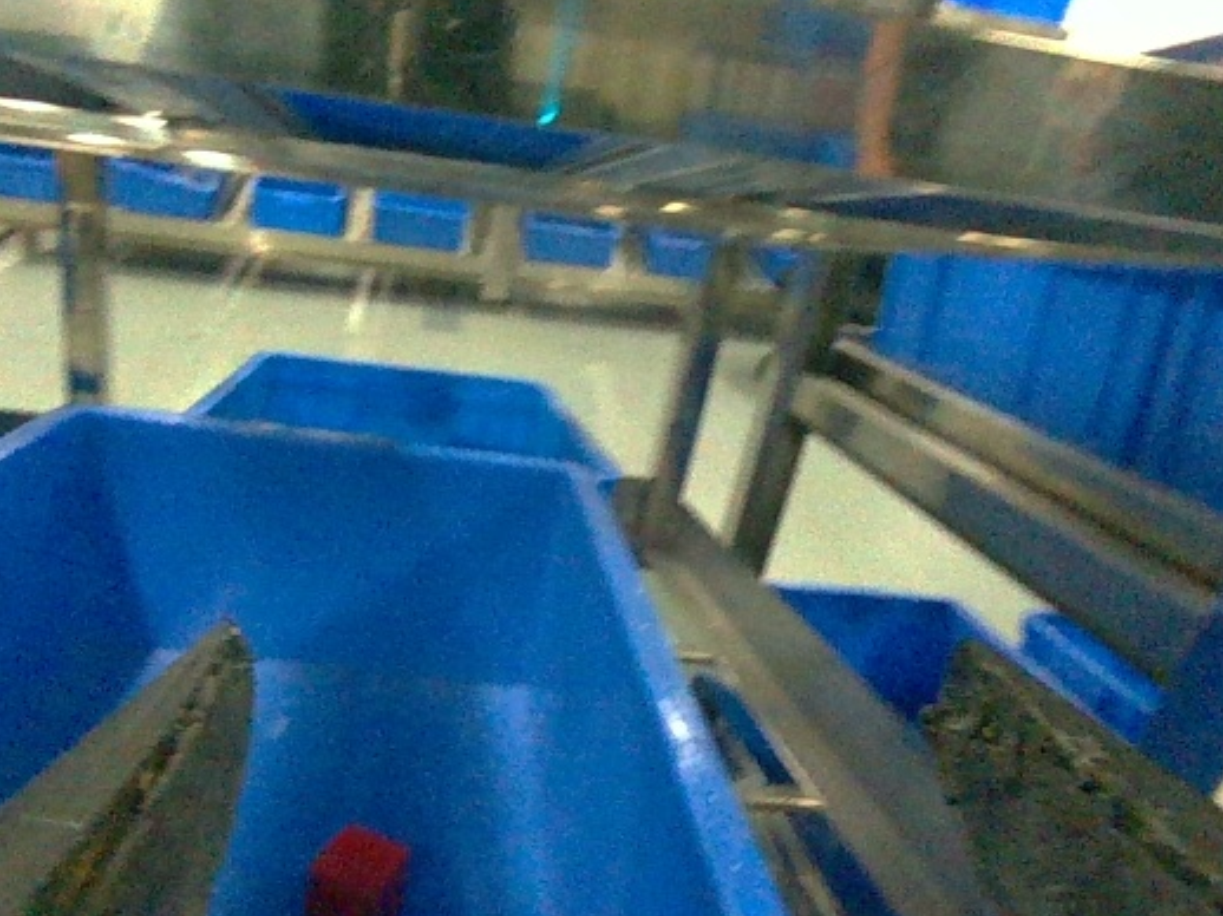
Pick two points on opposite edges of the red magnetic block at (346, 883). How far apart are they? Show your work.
Real span ≈ 4.7 cm
Endpoints: (310, 869), (400, 905)
Span in pixels = √((400 - 310)² + (905 - 869)²) = 97 px
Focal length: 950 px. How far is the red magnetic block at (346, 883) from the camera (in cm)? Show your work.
Depth = focal length × real span / span in pixels = 950 × 4.7 / 97 = 46.0 cm
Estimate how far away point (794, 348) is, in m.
0.996
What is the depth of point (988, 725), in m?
0.091
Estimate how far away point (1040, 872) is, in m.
0.083
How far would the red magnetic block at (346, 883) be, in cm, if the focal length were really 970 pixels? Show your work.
Depth = focal length × real span / span in pixels = 970 × 4.7 / 97 = 47.0 cm
